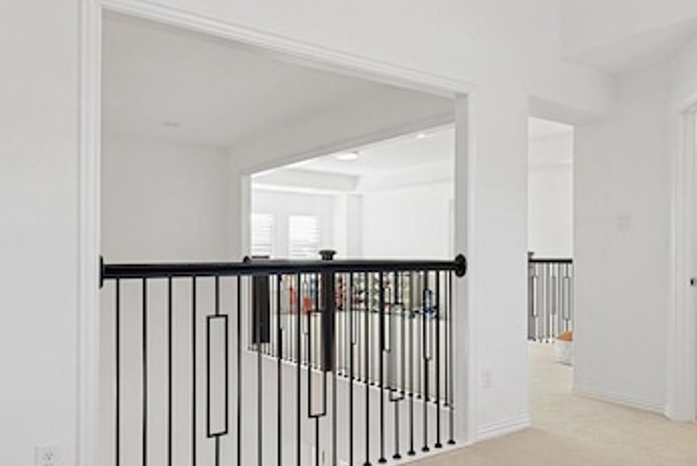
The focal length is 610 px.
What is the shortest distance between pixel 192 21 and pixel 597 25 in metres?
2.51

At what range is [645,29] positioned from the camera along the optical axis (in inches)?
136

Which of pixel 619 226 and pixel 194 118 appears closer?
pixel 619 226

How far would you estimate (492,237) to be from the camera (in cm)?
351

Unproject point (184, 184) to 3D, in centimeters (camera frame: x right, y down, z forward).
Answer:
(-206, -60, 806)

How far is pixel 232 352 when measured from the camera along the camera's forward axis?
6944 mm

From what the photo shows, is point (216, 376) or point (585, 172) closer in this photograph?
point (585, 172)

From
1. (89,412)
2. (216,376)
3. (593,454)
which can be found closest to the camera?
(89,412)

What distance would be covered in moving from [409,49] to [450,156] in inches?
244

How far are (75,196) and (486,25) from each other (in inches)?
95.8

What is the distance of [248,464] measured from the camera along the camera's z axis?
5.14m

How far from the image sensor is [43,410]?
2.15m

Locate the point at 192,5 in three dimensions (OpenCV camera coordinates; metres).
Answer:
(-0.60, -0.89, 2.52)

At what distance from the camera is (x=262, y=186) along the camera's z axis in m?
11.9

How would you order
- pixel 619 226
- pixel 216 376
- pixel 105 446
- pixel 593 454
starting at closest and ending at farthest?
pixel 593 454
pixel 619 226
pixel 105 446
pixel 216 376

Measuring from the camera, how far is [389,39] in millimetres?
3119

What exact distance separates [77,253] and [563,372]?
4612mm

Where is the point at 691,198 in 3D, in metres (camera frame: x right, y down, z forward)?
(2.25, -0.22, 3.82)

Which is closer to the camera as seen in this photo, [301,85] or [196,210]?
[301,85]

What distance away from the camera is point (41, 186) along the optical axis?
2178mm

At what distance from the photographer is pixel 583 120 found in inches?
172

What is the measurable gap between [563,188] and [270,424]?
5.70 m

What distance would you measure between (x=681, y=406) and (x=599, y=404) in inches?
23.2
